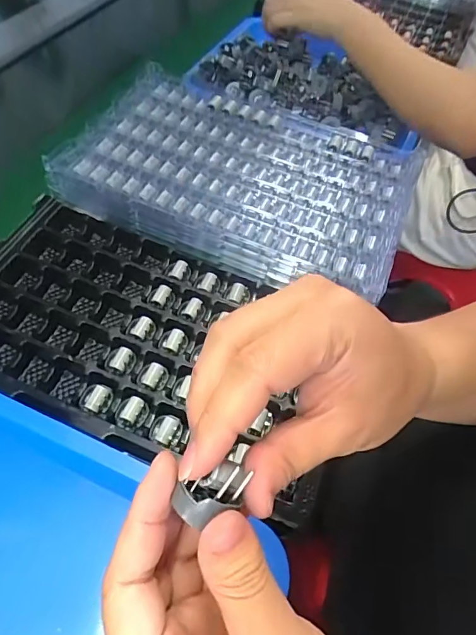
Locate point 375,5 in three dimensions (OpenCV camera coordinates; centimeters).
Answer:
(28.4, -64.7, 89.9)

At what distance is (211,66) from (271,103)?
0.361 feet

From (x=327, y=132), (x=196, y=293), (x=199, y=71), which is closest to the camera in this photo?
(x=196, y=293)

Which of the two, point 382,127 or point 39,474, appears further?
point 382,127

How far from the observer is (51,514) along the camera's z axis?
340 mm

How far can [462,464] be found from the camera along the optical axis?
0.956ft

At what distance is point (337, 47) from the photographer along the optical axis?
617 mm

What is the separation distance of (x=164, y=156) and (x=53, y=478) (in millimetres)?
350

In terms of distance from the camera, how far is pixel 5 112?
5.604 ft

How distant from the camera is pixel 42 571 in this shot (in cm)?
32.9

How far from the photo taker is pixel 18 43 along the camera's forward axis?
1371mm

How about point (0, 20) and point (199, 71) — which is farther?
point (0, 20)

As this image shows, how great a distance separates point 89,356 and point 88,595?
192mm

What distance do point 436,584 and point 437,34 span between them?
0.889 m

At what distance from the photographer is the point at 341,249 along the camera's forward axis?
1.435ft

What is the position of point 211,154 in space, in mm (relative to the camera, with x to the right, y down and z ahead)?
(-31, -193, 516)

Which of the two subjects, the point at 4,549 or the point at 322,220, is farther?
the point at 322,220

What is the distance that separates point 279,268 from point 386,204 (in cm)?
15.3

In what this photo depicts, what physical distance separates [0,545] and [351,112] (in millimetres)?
618

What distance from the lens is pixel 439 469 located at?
29.7cm

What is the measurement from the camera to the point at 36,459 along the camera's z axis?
13.48 inches

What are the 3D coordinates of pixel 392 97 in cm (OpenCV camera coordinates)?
(21.0, -29.8, 58.7)

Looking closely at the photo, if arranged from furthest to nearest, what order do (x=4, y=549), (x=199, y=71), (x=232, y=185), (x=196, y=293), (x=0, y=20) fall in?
(x=0, y=20), (x=199, y=71), (x=232, y=185), (x=196, y=293), (x=4, y=549)
